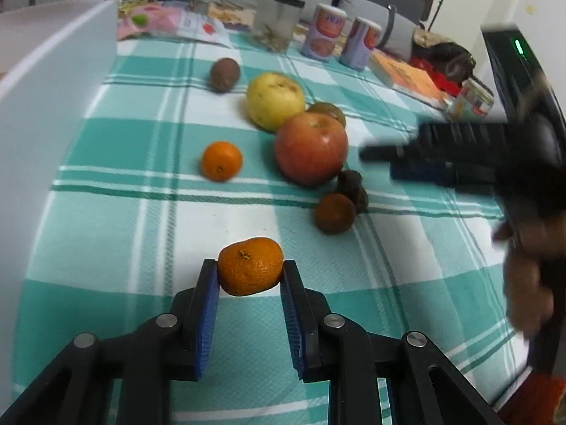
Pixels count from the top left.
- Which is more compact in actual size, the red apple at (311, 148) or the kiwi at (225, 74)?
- the kiwi
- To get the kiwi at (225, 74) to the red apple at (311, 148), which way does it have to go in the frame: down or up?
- down
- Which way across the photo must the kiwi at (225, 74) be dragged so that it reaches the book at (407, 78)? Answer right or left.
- right
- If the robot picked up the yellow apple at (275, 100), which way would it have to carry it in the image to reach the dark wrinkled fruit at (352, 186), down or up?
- down
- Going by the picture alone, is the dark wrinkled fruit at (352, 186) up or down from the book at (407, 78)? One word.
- down
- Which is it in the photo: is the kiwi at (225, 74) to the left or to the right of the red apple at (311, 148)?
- left
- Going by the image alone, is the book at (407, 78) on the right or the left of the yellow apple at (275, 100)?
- right
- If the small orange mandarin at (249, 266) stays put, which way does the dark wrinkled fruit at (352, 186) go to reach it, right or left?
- left
